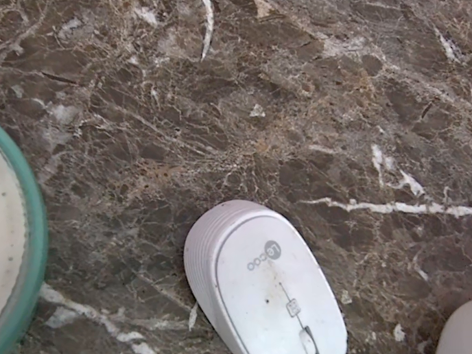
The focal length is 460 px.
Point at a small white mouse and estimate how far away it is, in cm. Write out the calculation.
Position in the image: (259, 286)
Edges: (219, 334), (320, 267)
Apparent size = √((320 − 219)² + (334 − 267)²) = 121 px
Real size ≈ 5.9 cm
Distance = focal length × real size / apparent size = 460 × 5.9 / 121 = 22.4 cm
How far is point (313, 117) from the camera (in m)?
0.289
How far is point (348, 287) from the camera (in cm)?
26.1
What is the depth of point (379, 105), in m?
0.310
